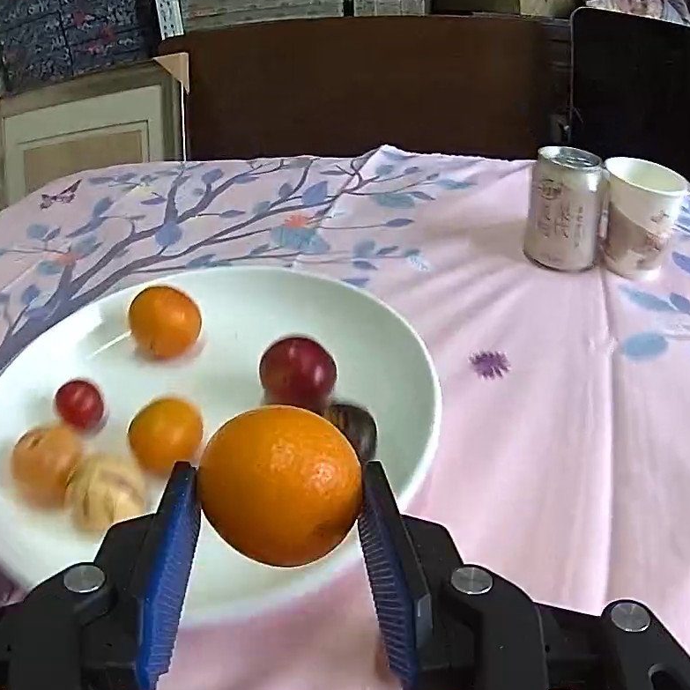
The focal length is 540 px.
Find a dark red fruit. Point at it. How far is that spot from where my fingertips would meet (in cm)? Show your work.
Where the fingertips would meet: pixel (285, 490), depth ≈ 12.9 cm
Dark red fruit: pixel (299, 370), depth ≈ 27.7 cm
Ahead = object depth - fingertip depth = 27.7 - 12.9 = 14.8 cm
Right of the fingertips ≈ 0.8 cm
Down from the fingertips ≈ -2.1 cm
Straight-line distance = √(ahead² + right² + down²) = √(14.8² + 0.8² + (-2.1)²) = 15.0 cm
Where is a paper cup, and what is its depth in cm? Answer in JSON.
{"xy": [646, 191], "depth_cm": 32.3}
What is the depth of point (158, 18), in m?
1.180
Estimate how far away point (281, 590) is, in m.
0.183
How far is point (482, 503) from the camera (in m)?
0.241
